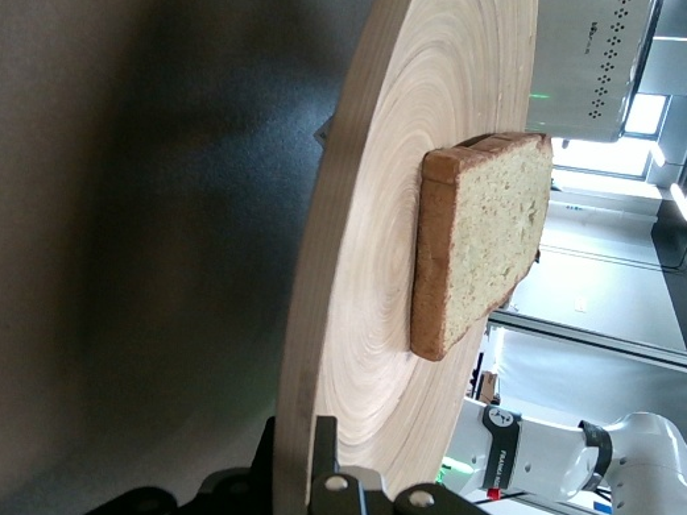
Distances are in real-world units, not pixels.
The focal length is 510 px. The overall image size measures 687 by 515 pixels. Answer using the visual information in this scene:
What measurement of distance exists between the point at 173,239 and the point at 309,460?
0.08 metres

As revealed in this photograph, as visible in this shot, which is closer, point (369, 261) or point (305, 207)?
point (369, 261)

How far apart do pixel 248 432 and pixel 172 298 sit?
99 millimetres

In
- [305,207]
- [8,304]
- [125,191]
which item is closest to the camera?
[8,304]

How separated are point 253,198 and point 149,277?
0.197 ft

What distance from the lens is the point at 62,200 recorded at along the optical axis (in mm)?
112

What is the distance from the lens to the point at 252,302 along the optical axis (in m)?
0.21

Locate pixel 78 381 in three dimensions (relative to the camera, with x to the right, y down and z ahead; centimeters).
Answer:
(-6.7, 3.1, 12.7)

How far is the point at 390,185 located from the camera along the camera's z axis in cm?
18.8

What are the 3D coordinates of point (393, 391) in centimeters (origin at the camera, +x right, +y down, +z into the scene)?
(2.4, 6.4, 24.4)

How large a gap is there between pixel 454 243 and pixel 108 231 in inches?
5.49

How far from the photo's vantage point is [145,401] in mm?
154

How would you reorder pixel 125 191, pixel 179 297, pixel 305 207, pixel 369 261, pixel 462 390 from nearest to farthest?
pixel 125 191, pixel 179 297, pixel 369 261, pixel 305 207, pixel 462 390

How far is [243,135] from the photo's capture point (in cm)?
17.8

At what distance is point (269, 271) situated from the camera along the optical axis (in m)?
0.22

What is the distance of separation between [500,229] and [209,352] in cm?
15.4

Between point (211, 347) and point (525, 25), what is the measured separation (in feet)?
0.71

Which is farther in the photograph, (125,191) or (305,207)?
(305,207)

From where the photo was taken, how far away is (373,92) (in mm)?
112

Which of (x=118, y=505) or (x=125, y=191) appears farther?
(x=125, y=191)

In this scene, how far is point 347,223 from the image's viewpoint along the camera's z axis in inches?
4.32

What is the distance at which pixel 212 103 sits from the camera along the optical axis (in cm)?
15.8

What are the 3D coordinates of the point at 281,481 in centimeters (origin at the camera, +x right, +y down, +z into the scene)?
(-1.4, 5.2, 11.8)
